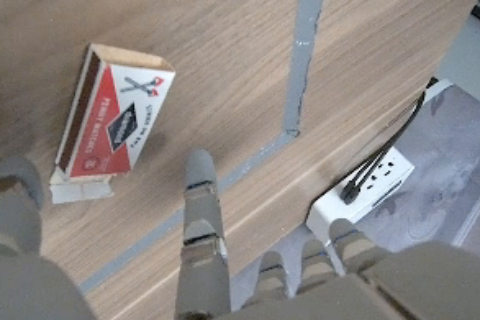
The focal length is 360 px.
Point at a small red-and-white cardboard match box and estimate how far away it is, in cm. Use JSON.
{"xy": [126, 77], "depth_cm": 14.3}
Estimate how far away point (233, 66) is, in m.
0.196
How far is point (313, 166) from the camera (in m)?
0.395
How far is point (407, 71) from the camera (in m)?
0.353
